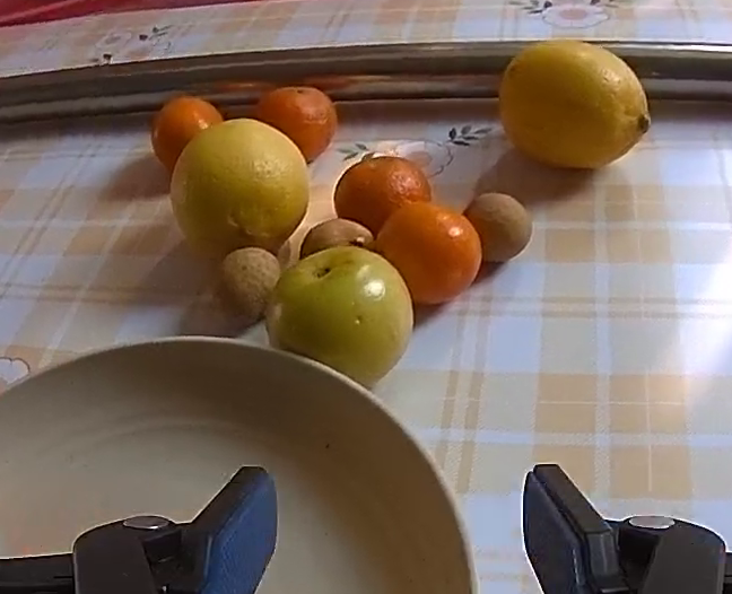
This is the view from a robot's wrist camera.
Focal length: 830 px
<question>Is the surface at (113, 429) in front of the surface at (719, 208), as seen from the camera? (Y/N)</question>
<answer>Y</answer>
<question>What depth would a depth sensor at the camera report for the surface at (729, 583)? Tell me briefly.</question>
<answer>Estimated at 85 millimetres.</answer>
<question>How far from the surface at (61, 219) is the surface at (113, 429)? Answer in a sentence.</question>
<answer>The distance is about 174 millimetres.</answer>
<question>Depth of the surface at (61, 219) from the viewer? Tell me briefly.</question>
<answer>Estimated at 415 millimetres.</answer>
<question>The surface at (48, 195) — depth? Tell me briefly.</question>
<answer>433 millimetres, roughly.</answer>
